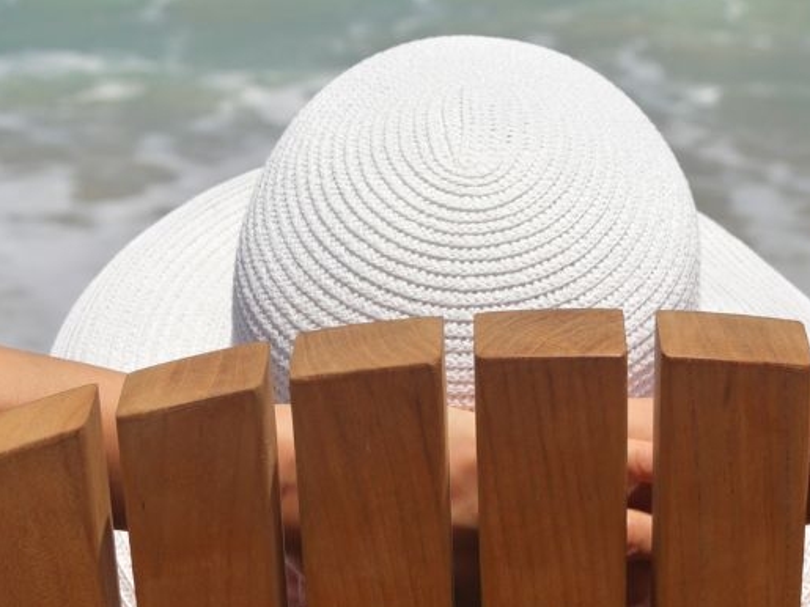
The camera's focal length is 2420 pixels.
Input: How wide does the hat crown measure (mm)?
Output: Somewhere near 174 millimetres.
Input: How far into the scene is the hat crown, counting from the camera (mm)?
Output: 936 millimetres or so.
